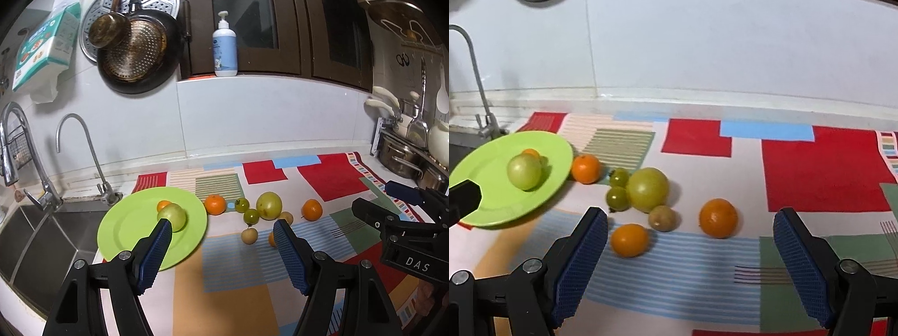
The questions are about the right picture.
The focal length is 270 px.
Input: Find the true width of the big green apple at (x=647, y=189).
Output: 48 mm.
Input: Tell me the distance from the camera to the big green apple at (x=647, y=189).
Output: 285 mm.
Input: Which of the two, the orange at (x=586, y=169) or the brown kiwi at (x=662, y=218), is further from the camera?
Output: The orange.
